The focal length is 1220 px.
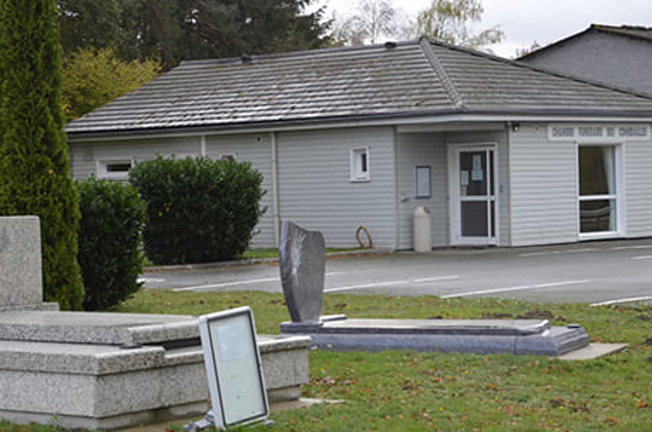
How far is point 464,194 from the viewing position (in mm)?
29606

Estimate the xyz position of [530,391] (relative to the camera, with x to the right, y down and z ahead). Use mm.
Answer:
(1552, 1330, 9252)

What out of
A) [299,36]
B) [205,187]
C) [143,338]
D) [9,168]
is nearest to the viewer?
[143,338]

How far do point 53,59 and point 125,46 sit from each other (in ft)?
123

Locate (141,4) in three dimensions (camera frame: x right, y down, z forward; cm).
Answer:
(-784, -895, 5180)

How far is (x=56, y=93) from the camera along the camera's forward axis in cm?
1467

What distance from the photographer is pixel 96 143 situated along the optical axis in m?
33.8

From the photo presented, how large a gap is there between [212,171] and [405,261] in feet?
14.4

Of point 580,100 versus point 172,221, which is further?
point 580,100

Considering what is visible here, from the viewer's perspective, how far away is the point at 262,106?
31.1m

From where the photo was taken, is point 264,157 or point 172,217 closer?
point 172,217

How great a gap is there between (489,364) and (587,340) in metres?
1.51

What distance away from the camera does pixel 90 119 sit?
34272mm

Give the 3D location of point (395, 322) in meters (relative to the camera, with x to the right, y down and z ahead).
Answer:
(0.67, 1.04, 11.89)

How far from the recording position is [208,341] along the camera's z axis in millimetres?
7504

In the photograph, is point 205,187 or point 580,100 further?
point 580,100

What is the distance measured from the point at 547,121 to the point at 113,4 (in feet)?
72.2

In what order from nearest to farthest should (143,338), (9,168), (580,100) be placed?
(143,338) → (9,168) → (580,100)

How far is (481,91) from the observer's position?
28.6 meters

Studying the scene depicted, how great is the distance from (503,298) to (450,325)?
557cm

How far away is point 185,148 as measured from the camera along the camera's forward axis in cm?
3216

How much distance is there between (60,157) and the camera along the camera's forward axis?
48.2 feet

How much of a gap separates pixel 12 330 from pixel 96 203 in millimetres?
7408
